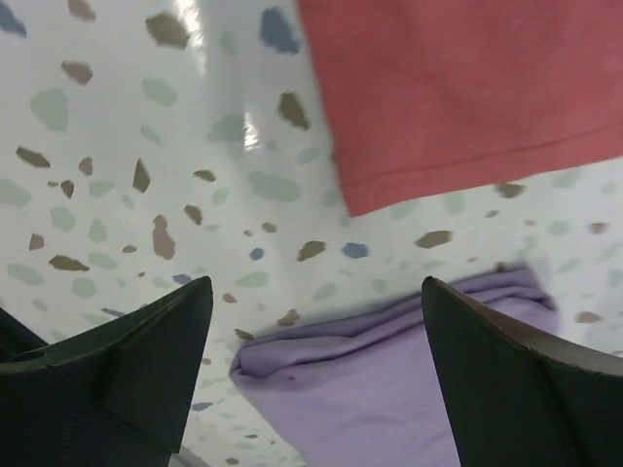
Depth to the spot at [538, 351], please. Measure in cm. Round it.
The depth is 8 cm.
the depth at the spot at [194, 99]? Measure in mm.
Close to 163 mm.
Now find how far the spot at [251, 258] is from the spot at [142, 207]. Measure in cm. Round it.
Straight line: 6 cm.
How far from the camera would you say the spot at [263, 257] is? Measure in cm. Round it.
Roughly 22 cm.
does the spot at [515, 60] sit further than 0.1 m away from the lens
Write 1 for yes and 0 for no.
1
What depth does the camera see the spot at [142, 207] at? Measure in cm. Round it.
20 cm.
